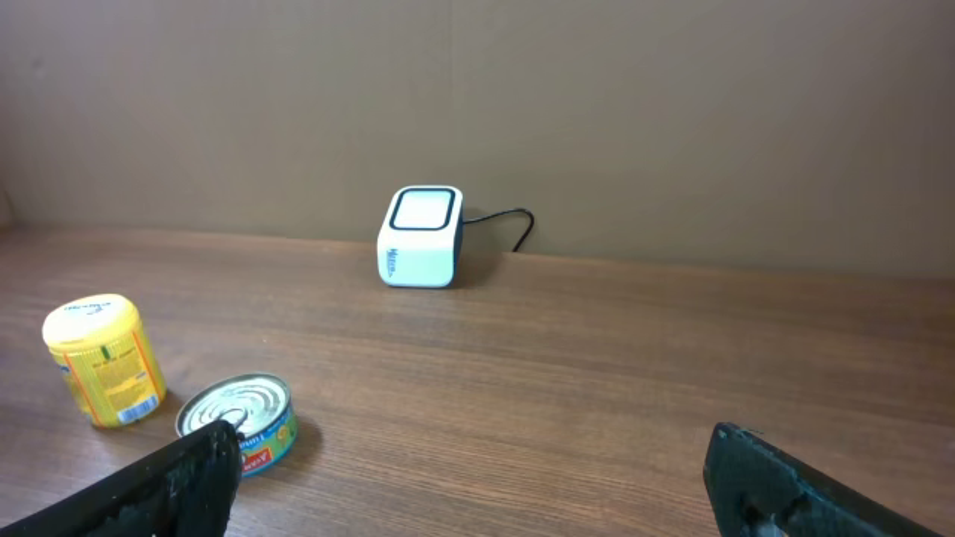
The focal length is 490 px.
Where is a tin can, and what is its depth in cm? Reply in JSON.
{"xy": [94, 334], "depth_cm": 33.5}
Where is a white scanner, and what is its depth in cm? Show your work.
Position in the image: (420, 236)
Endpoints: (378, 236), (461, 236)
Apparent size = 461 - 378 = 83 px
Real size ≈ 9.6 cm
Depth = focal length × real size / apparent size = 490 × 9.6 / 83 = 56.7 cm
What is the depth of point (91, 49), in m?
0.693
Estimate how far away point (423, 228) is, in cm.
55.6
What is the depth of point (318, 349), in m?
0.455
